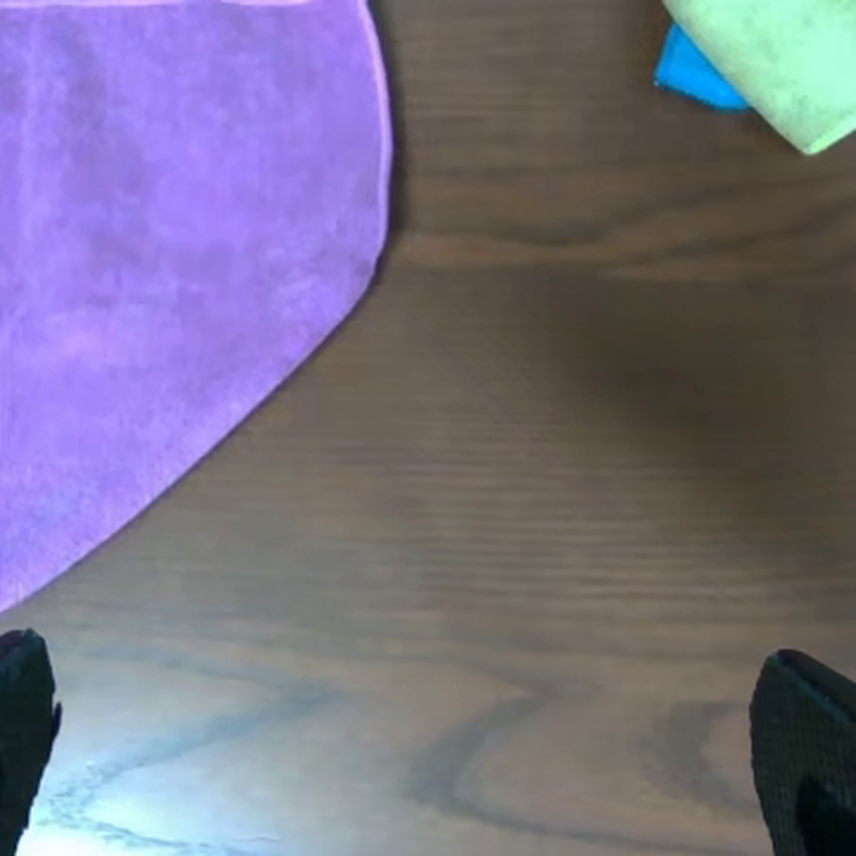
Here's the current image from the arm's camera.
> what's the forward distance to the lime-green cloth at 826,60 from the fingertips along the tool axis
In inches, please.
~11.8 in
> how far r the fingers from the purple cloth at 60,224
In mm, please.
~318 mm
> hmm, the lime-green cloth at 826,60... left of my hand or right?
right
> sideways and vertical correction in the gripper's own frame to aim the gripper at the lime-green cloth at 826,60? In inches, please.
7.3 in to the right; 3.0 in up
